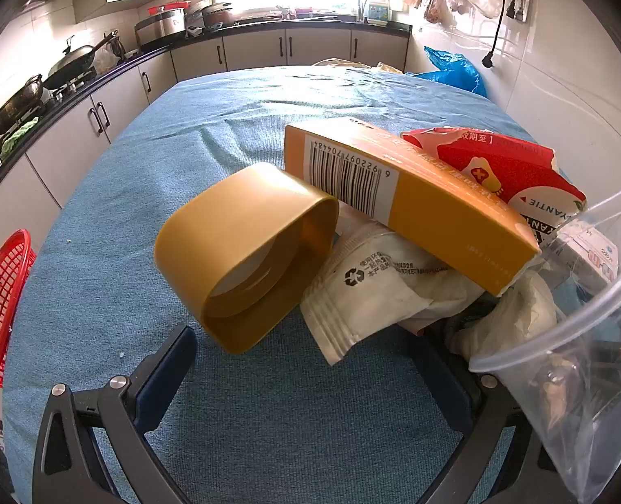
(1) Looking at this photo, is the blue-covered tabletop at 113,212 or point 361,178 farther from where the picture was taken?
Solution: I'd go with the blue-covered tabletop at 113,212.
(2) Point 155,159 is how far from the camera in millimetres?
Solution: Looks like 198mm.
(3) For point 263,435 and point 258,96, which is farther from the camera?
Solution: Point 258,96 sits farther back.
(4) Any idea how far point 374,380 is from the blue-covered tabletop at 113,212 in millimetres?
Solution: 218mm or so.
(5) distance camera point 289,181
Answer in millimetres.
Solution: 80mm from the camera.
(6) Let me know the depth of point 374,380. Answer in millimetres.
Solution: Close to 98mm.
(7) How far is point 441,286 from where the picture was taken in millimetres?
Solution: It's roughly 77mm from the lens.
